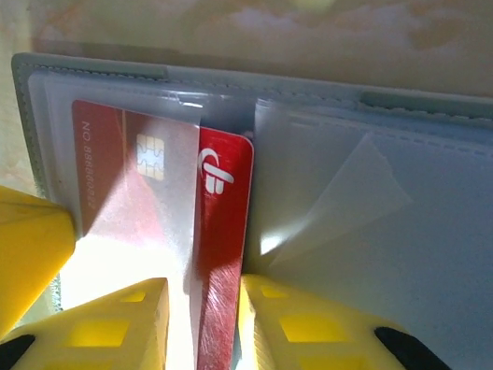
Q1. Determine the left-right offset of the red credit card at pixel 224,206 from the fingertips.
A1. Right: 0.5 centimetres.

Q2. Report the red credit card at pixel 224,206's offset above or below the gripper's aim line in the gripper frame.
(A) down: 2.5 centimetres
(B) up: 2.5 centimetres
A2. (B)

